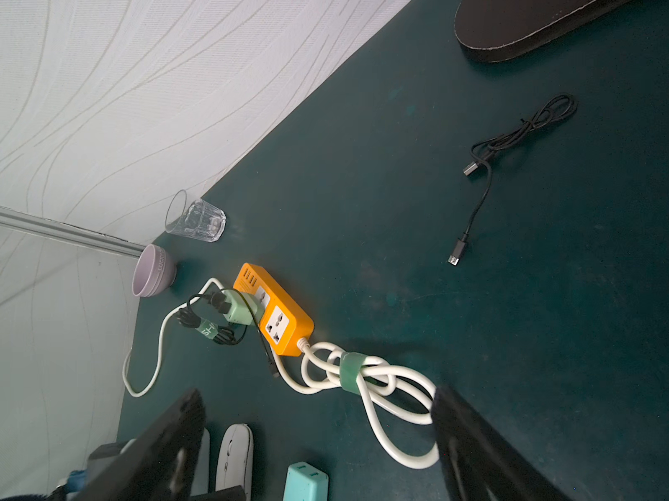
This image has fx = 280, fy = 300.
Prompt: What left/right and up/down correction puts the white wireless mouse @ [233, 470] dead ahead of the jaws? (in cm) Round it.
Response: The move is 10 centimetres left and 31 centimetres down.

Prompt: How far forward must the end effector still travel before its fingertips draw level with the white wireless mouse @ [233, 470]? (in cm) Round it.
Response: It's 13 centimetres.

